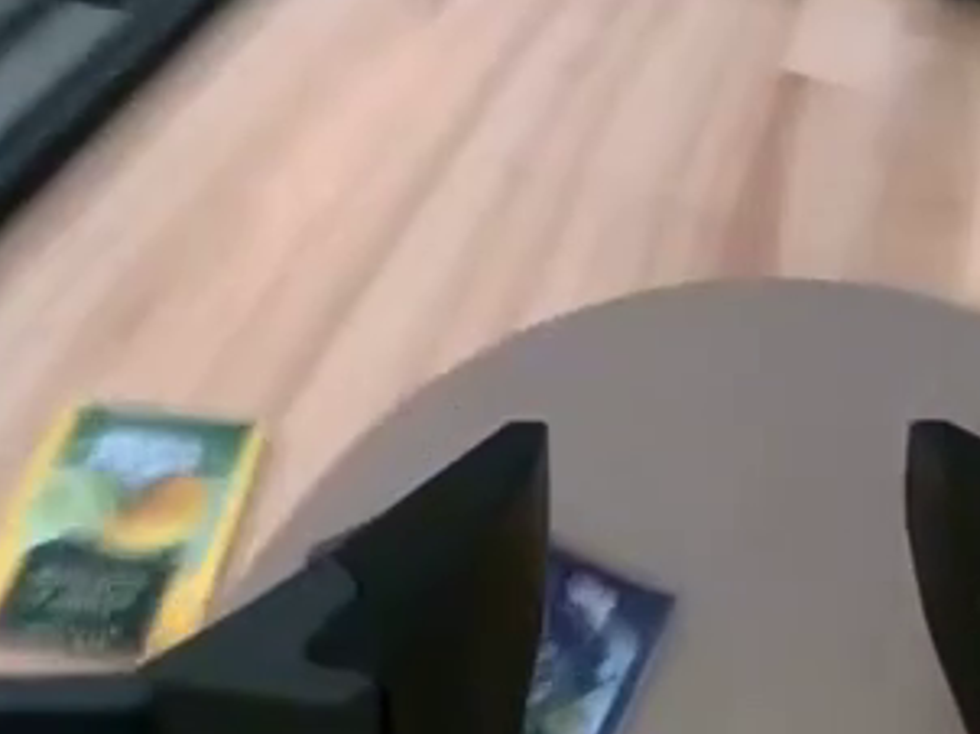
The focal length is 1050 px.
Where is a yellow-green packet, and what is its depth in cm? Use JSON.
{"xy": [92, 586], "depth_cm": 29.1}
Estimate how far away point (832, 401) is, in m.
0.362
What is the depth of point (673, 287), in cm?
39.0
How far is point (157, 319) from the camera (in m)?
0.358
